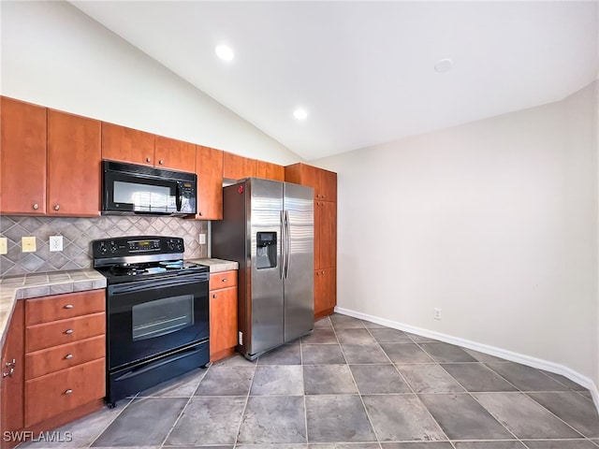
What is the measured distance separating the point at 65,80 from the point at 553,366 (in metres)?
5.08

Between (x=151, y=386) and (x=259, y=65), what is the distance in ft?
9.74

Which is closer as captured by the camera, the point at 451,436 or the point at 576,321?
the point at 451,436

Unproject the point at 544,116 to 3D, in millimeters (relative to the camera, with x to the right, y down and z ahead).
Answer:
(2308, -1019, 2377)

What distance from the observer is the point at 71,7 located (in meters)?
2.23

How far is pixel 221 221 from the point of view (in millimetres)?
2895

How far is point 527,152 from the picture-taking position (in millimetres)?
2461

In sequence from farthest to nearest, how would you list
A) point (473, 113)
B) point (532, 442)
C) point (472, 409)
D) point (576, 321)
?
point (473, 113), point (576, 321), point (472, 409), point (532, 442)

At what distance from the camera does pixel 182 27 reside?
2.21 metres

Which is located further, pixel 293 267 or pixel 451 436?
pixel 293 267

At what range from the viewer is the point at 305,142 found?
378 cm

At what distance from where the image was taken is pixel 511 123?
100 inches

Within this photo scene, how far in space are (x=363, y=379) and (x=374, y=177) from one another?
2501mm

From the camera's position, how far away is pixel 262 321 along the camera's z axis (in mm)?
2600

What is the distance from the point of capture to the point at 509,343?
255cm

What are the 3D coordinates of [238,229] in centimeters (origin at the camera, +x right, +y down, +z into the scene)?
(-64, 5, 265)

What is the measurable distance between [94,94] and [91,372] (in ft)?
7.80

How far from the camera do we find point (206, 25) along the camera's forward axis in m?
2.14

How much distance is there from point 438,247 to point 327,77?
227cm

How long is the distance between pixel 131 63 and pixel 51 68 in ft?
2.22

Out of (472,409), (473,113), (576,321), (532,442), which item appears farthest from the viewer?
(473,113)

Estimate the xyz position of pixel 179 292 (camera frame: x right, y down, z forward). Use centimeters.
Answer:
(-105, 59, 220)
